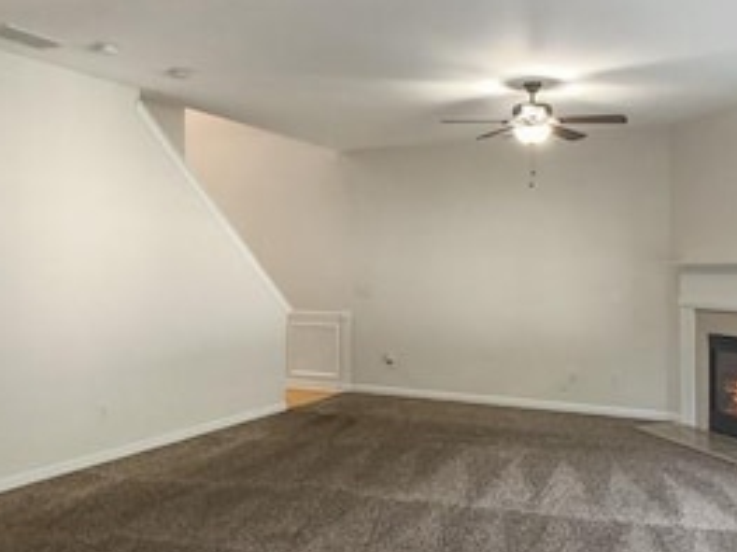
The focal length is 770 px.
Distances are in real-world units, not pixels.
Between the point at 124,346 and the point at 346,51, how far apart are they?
270 cm

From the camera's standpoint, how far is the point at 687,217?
264 inches

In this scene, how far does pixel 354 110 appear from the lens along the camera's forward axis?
6.35 m

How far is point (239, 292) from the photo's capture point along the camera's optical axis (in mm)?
7005

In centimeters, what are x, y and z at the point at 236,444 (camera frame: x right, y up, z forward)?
(-101, -134, 608)

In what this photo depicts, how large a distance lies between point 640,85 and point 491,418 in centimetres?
323

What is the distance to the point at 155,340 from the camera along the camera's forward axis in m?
6.07

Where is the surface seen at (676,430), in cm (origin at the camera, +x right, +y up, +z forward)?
(267, -134, 637)

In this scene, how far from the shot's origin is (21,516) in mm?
4281

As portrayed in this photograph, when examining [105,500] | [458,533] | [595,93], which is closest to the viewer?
[458,533]

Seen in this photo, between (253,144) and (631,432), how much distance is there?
17.4 ft

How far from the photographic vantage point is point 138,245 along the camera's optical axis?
594 centimetres

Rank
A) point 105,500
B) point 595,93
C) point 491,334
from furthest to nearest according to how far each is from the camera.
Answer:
point 491,334 > point 595,93 > point 105,500

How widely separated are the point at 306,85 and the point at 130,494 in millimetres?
2945

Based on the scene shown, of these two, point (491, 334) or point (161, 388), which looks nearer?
point (161, 388)

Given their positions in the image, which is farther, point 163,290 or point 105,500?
point 163,290

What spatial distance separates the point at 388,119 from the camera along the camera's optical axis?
6681 millimetres

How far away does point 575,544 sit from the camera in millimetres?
3666

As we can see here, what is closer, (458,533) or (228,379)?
(458,533)

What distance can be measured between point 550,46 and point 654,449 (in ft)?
10.3

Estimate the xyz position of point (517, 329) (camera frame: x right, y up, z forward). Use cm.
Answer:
(154, -57, 777)

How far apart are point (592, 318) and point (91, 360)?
4.49 meters

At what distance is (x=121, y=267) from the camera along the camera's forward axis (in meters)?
5.78
